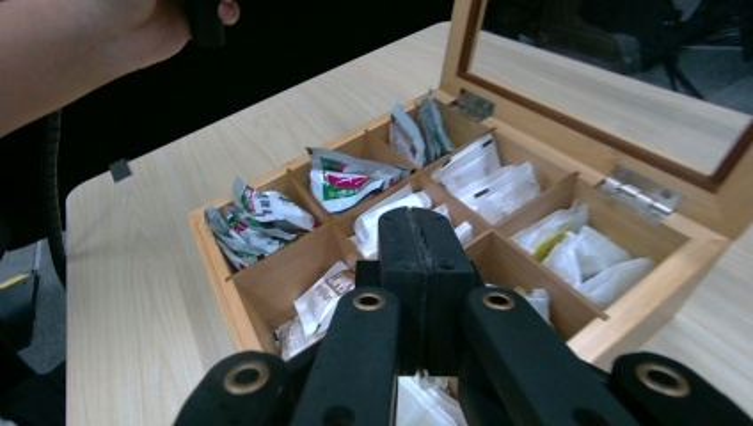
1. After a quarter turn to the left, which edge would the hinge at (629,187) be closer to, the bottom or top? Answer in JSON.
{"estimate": "top"}
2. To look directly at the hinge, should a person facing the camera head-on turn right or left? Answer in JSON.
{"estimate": "left"}
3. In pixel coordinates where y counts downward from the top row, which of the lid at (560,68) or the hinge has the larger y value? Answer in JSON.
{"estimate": "the hinge"}
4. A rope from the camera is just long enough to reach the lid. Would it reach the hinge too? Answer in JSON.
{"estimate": "yes"}
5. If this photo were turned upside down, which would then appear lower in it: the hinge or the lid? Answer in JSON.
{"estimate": "the lid"}
